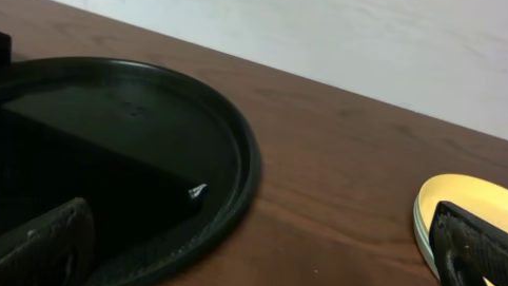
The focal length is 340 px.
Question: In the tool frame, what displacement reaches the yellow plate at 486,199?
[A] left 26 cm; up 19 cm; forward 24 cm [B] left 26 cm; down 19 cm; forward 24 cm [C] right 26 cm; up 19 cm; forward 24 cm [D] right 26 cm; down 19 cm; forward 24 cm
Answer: D

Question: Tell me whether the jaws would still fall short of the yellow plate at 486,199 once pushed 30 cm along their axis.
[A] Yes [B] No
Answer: B

